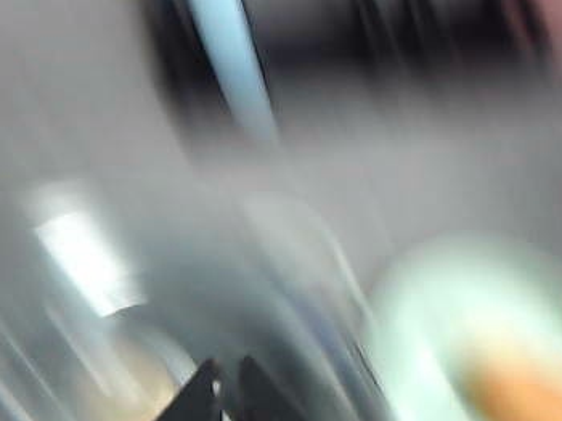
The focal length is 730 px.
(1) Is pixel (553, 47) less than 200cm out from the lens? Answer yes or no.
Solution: yes
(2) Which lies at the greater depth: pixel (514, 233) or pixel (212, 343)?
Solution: Pixel (514, 233) is further.
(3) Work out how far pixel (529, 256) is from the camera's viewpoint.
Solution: 59.9cm.
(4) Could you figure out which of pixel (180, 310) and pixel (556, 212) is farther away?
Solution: pixel (556, 212)
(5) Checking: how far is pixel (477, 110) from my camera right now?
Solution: Looks like 67.2cm.
